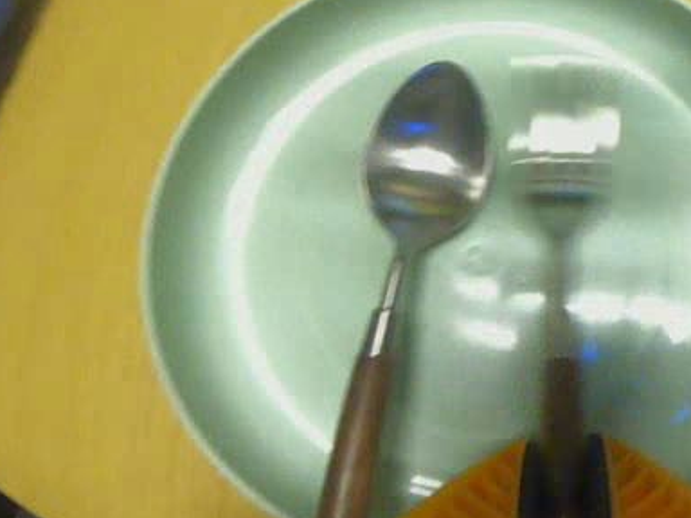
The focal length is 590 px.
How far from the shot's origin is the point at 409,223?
0.18 m

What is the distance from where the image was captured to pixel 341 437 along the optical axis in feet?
0.50

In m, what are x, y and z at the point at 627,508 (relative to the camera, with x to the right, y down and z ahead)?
(0.051, 0.060, 0.100)

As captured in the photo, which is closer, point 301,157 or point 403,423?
point 403,423

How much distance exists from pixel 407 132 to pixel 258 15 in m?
0.11

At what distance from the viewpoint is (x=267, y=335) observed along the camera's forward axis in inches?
7.65

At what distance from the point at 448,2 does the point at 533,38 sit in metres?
0.04

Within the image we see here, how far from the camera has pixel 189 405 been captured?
0.18m

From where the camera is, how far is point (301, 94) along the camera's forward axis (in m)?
0.21

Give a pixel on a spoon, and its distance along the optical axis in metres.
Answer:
(420,177), 0.179 metres

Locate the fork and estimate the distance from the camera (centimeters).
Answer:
[564, 169], 17.3 centimeters

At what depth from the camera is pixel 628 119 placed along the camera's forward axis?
0.17 m

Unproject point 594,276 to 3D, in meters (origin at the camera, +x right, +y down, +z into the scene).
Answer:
(0.074, 0.007, 0.165)

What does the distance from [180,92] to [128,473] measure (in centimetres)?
17.9

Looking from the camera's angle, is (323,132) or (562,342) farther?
(323,132)

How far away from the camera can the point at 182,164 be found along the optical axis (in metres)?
0.20

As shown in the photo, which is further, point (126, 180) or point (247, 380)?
point (126, 180)

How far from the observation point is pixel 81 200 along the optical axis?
25.0 centimetres

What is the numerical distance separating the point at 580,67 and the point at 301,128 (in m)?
0.10
